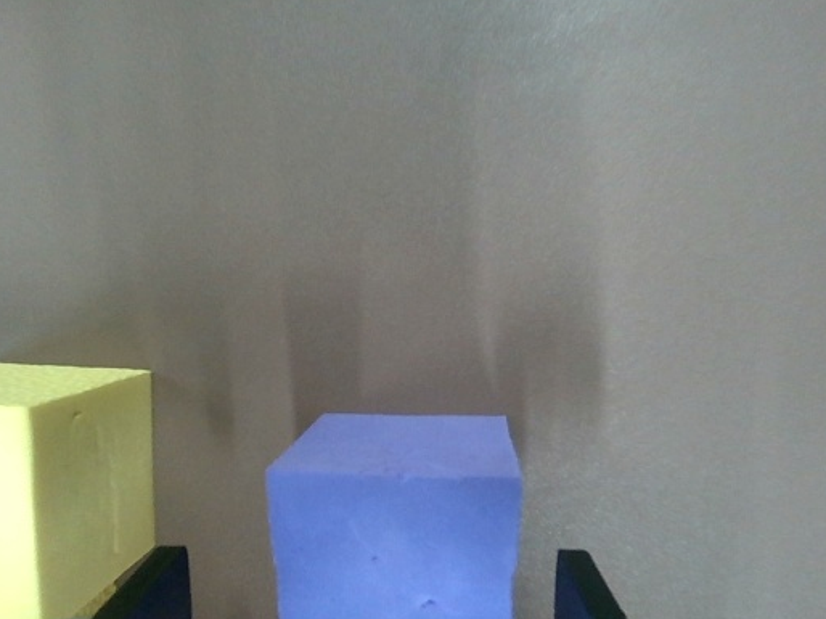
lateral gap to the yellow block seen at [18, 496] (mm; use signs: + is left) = 87
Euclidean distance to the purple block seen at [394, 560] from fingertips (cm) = 3.0
